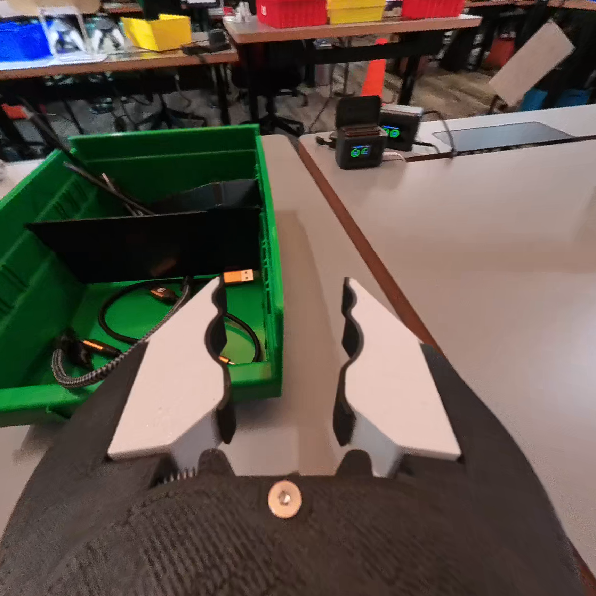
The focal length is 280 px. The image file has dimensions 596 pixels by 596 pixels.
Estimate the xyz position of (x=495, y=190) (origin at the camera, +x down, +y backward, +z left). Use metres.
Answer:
(-0.162, -0.446, -0.298)

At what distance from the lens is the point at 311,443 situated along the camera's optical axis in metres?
0.20

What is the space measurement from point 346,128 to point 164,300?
0.40m

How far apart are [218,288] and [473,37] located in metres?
5.50

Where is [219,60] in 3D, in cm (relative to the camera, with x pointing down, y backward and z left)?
(-108.1, -128.8, 36.3)

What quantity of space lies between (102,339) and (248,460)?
17.3cm

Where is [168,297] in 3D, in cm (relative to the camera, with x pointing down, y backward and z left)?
(0.1, -26.8, 12.8)

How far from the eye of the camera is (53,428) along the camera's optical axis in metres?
0.20

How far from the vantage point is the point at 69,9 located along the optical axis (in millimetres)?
1122

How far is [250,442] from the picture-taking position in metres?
0.19

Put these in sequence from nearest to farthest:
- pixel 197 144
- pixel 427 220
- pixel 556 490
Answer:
pixel 556 490
pixel 197 144
pixel 427 220

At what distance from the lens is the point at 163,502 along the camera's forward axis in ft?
0.15

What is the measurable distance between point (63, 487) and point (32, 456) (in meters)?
0.20

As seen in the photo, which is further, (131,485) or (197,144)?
(197,144)

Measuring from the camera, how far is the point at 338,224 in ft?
1.22

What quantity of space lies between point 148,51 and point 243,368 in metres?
1.81

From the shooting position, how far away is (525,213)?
15.82 inches

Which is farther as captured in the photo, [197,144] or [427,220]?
[427,220]

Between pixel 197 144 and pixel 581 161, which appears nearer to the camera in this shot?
pixel 197 144

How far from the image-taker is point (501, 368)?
241mm

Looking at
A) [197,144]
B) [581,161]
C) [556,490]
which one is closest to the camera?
[556,490]

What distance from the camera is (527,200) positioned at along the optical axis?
42.5cm

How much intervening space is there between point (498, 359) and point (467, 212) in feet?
0.78
